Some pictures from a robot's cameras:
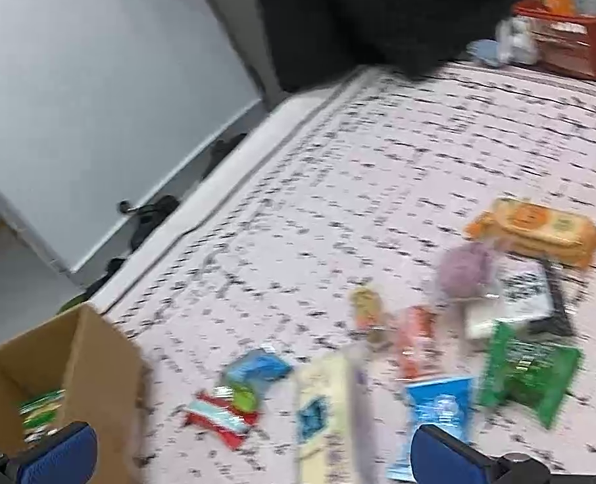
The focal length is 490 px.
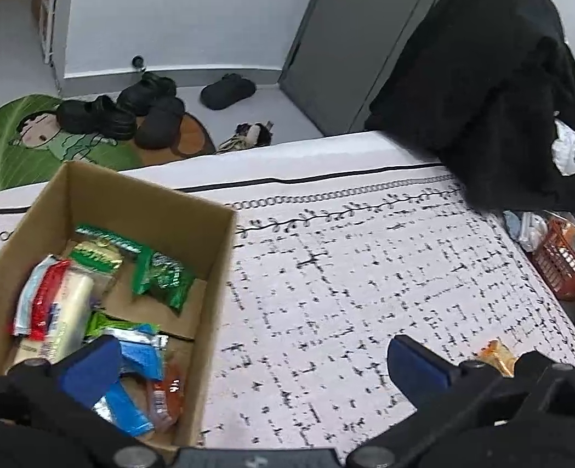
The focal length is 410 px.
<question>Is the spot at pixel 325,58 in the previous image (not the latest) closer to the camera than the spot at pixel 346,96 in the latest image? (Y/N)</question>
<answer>Y</answer>
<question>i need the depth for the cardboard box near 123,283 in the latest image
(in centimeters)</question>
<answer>About 32.8 cm</answer>
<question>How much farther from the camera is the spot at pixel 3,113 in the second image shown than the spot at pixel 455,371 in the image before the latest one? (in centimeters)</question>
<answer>69.2 cm</answer>
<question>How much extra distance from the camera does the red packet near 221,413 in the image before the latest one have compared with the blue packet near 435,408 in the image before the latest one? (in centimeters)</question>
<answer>About 8.0 cm</answer>
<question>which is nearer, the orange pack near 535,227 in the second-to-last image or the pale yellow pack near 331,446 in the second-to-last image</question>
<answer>The pale yellow pack</answer>
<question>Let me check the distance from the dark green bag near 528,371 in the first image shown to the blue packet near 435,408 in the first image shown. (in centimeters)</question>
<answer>About 5.7 cm</answer>
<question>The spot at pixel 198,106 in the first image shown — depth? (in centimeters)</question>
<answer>About 156.7 cm</answer>
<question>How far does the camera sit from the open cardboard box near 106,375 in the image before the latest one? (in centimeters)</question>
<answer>About 35.0 cm</answer>
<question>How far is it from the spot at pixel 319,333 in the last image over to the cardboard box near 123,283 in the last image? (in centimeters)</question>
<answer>About 18.4 cm</answer>
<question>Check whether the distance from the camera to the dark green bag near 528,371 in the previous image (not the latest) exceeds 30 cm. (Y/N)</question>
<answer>N</answer>
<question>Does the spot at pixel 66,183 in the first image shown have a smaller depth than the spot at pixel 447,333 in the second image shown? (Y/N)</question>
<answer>N</answer>
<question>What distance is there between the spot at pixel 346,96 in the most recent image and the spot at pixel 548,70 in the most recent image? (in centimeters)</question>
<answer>About 91.8 cm</answer>
